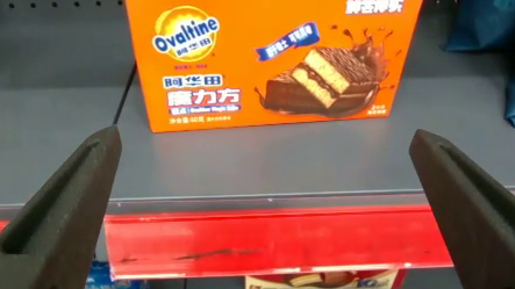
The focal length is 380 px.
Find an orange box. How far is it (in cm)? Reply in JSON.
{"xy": [272, 42], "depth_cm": 23.9}
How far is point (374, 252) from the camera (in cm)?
23.2
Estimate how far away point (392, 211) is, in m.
0.224
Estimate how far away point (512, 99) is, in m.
0.286
